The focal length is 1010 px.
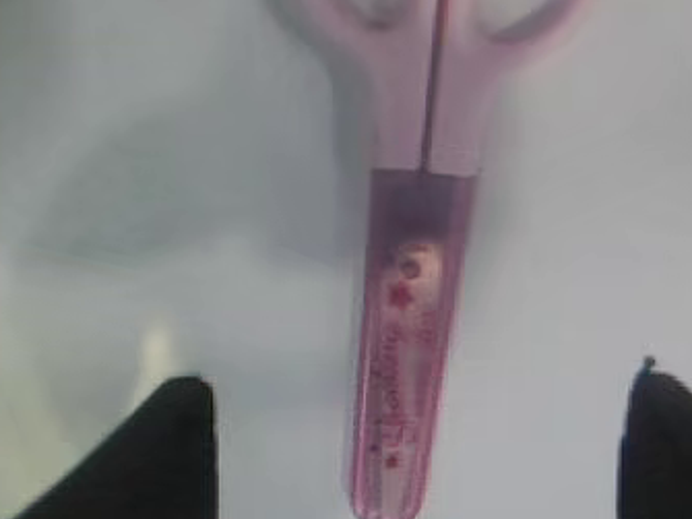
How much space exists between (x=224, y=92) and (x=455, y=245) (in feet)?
0.163

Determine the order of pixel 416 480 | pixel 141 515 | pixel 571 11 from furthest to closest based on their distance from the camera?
pixel 416 480 > pixel 571 11 > pixel 141 515

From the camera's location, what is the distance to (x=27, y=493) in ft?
0.662

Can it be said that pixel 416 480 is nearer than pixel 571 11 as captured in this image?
No

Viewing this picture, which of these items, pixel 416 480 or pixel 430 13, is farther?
pixel 416 480

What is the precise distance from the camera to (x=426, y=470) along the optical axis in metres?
0.197

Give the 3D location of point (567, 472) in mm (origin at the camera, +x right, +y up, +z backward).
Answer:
(42, -40, -196)

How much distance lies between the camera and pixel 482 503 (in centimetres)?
19.9

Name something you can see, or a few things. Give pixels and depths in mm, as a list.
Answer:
- translucent purple blade cover [420,276]: 184 mm

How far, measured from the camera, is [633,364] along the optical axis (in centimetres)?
19.0

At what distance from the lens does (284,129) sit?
18.1 centimetres

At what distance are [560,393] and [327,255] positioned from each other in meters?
0.051

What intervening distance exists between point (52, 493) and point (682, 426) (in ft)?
0.198

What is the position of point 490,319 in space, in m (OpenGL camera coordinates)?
(0.027, -0.011, -0.189)

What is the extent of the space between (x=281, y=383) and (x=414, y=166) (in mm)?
48

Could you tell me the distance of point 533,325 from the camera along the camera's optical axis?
189 mm

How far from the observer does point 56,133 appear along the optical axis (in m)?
0.183

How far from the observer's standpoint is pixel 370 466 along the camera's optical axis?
0.196 metres
